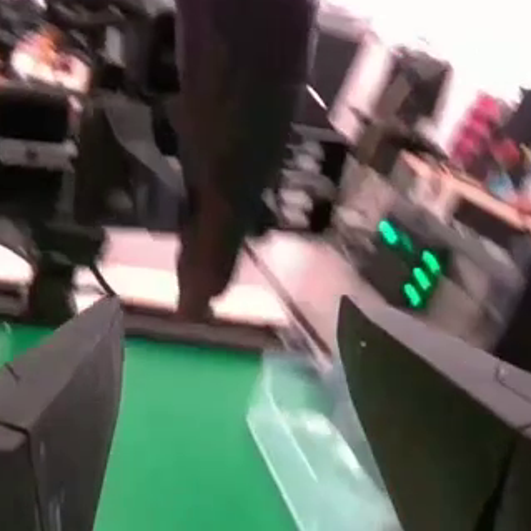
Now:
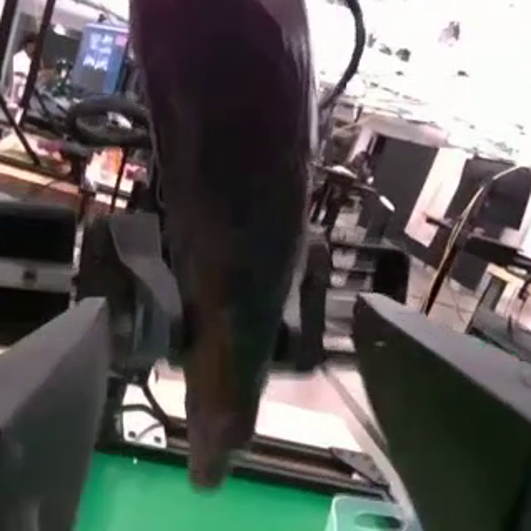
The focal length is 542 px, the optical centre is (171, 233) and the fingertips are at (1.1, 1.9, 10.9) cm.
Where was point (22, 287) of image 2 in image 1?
[25, 165]
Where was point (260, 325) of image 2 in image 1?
[247, 209]
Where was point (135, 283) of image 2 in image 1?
[134, 165]
